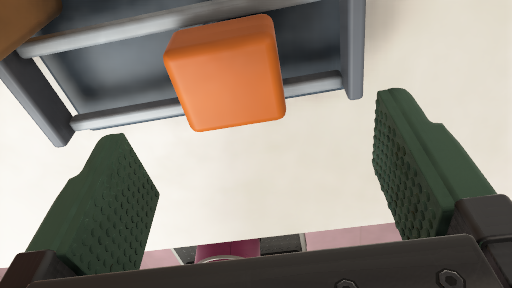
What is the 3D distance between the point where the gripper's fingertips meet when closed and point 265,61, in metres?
0.056

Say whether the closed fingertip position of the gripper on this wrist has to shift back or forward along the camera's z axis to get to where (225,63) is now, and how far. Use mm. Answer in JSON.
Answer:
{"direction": "forward", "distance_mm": 34}

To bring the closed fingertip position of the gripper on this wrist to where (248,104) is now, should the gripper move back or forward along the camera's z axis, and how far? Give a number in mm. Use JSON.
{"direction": "forward", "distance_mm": 51}

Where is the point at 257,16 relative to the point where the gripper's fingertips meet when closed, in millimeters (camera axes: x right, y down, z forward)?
(2, -72, 45)

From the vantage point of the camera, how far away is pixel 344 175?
1.076 feet

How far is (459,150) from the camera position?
0.086 metres

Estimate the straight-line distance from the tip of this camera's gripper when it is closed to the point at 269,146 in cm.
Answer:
17.0

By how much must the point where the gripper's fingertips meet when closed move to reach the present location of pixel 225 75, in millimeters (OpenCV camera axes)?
(-15, -38, 39)

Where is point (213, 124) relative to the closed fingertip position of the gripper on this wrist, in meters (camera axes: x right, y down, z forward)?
(-0.024, -0.014, 0.060)

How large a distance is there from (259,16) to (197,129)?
74 mm

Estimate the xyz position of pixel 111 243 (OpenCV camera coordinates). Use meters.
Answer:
(-0.048, 0.033, 0.106)

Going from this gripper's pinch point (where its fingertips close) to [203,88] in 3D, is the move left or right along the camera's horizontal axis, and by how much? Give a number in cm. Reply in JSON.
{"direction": "left", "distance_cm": 2.8}

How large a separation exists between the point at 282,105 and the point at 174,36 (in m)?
0.071

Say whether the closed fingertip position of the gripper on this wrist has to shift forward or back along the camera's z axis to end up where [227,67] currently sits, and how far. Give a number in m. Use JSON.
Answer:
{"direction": "forward", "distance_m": 0.036}

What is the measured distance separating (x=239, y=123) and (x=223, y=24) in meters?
0.056

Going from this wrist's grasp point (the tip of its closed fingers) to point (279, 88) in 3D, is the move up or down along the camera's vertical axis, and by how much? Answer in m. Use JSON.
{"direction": "up", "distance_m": 0.033}

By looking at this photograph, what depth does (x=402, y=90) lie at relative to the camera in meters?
0.110

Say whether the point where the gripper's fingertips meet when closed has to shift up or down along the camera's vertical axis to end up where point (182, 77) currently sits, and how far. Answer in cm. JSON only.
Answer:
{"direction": "up", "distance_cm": 3.7}

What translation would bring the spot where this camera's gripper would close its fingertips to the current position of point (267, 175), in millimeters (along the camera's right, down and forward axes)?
(12, 30, 195)

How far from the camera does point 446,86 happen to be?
0.260 meters
